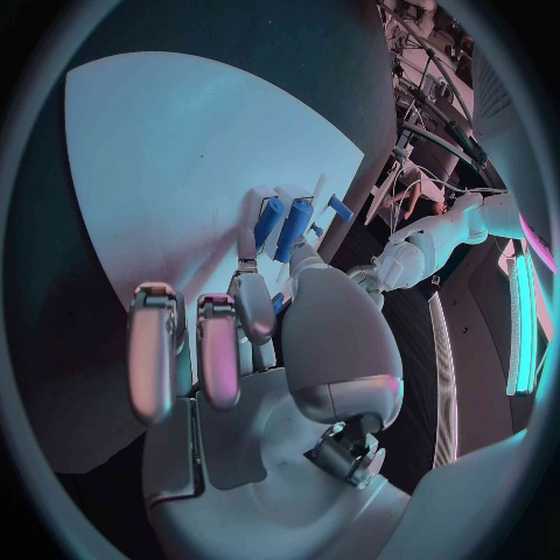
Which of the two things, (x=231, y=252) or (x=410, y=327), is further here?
(x=410, y=327)

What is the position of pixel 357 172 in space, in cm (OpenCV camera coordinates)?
(18.6, -19.6, 29.9)

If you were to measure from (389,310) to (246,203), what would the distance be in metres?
1.912

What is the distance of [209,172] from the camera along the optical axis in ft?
0.271

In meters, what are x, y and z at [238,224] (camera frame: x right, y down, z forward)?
(-0.033, -0.038, 0.132)

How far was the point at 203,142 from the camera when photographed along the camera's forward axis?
0.068 meters

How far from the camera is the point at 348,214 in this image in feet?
0.739

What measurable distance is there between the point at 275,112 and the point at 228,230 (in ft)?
0.272

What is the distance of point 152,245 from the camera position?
0.078 meters

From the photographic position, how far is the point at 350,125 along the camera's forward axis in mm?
163

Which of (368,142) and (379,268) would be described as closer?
(368,142)

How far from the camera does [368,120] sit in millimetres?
189

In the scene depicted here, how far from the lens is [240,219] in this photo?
0.131 meters

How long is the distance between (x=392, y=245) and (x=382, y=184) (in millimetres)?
1436

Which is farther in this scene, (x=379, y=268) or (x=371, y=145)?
(x=379, y=268)

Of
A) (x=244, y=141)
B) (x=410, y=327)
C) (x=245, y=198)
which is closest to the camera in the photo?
(x=244, y=141)

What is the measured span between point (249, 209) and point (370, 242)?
2.626m

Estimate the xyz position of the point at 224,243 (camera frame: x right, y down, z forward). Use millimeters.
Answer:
(-45, -25, 132)

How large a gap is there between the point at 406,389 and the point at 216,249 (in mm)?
1728

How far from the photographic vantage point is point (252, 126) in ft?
0.272

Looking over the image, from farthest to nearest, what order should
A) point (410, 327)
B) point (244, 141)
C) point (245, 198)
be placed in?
point (410, 327), point (245, 198), point (244, 141)

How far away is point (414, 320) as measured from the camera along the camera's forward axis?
166.9 cm

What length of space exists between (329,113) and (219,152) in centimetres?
12.6
